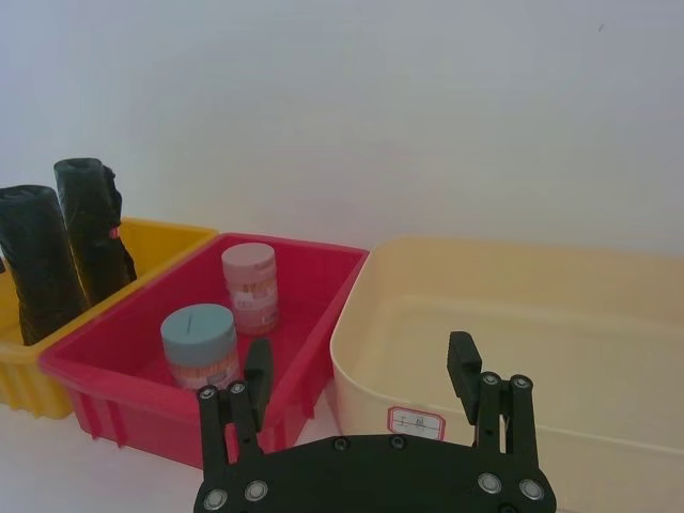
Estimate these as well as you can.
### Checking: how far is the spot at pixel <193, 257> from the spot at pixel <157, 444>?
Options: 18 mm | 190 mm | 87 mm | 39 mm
190 mm

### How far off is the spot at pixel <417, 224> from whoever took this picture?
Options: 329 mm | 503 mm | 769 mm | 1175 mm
503 mm

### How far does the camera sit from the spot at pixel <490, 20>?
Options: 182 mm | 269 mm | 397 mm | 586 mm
397 mm

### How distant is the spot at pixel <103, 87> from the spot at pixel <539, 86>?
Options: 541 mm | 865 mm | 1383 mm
541 mm

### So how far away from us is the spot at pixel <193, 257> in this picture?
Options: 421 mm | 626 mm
421 mm

